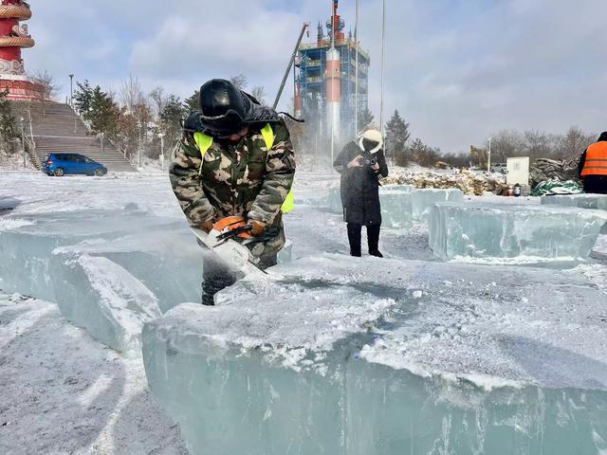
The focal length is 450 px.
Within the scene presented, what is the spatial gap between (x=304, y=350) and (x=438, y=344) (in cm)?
39

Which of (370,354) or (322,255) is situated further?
(322,255)

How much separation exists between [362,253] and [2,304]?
140 inches

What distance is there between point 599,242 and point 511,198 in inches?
217

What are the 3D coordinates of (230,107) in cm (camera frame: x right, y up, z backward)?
(-34, 57, -212)

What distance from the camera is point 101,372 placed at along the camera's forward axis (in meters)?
2.37

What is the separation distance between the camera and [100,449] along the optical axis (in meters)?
1.76

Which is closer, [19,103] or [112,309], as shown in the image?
[112,309]

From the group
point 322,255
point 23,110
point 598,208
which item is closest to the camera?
point 322,255

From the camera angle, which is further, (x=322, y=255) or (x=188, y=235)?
(x=188, y=235)

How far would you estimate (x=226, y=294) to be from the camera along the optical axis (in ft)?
5.96

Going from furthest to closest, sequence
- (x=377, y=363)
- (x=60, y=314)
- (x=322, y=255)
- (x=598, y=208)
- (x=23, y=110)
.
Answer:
(x=23, y=110), (x=598, y=208), (x=60, y=314), (x=322, y=255), (x=377, y=363)

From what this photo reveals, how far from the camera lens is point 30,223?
428 cm

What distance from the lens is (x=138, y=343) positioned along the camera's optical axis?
101 inches

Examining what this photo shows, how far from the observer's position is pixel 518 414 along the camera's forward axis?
112cm

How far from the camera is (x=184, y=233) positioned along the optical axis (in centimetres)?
349

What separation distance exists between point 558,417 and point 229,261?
59.0 inches

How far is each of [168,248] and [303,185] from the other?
45.2ft

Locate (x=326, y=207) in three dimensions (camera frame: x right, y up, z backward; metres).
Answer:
(0.54, 0.47, -10.38)

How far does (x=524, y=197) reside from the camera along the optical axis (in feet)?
37.6

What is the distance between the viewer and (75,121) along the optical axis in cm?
3234

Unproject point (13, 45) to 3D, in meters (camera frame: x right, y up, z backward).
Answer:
(-20.26, 12.70, -31.31)

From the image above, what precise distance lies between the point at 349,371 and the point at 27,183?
1657cm
